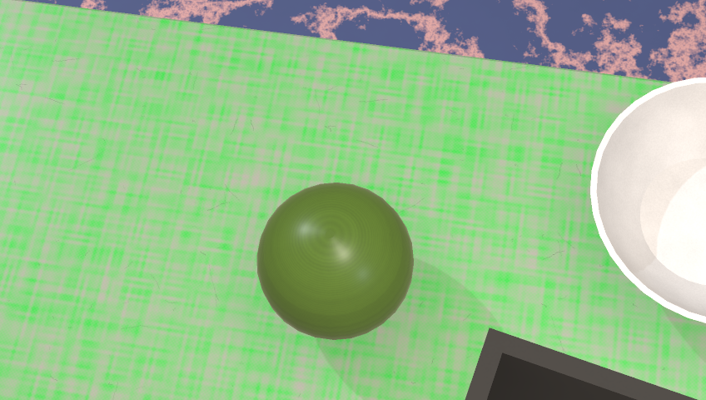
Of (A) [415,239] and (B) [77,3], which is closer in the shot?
(A) [415,239]

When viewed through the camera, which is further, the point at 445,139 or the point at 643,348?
the point at 445,139

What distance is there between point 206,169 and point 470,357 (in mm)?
168

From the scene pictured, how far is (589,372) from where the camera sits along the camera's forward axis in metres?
0.328

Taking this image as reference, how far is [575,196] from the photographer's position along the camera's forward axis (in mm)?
532

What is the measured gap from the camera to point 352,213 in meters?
0.459

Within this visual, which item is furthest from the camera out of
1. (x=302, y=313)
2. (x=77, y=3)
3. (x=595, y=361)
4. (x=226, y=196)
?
(x=77, y=3)

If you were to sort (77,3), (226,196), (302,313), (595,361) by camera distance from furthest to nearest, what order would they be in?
1. (77,3)
2. (226,196)
3. (595,361)
4. (302,313)

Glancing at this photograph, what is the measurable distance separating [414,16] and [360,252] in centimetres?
92.4

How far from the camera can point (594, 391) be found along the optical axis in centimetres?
33.3

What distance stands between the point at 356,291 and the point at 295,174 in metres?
0.109

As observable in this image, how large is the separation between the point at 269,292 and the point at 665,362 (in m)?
0.192

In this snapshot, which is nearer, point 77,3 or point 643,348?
point 643,348

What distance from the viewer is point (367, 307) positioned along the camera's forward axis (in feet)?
1.507

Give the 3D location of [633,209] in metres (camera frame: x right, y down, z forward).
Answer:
(0.139, 0.005, 0.520)

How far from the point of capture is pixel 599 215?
489 mm

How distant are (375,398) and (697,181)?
0.639ft

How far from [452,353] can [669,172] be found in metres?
0.144

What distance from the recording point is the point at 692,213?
521mm

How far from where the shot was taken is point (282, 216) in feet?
1.536

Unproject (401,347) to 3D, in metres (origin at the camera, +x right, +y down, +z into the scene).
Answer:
(0.024, 0.071, 0.507)

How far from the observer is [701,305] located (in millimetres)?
490

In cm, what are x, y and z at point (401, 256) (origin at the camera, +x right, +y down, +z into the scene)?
(2.2, 2.5, 46.6)
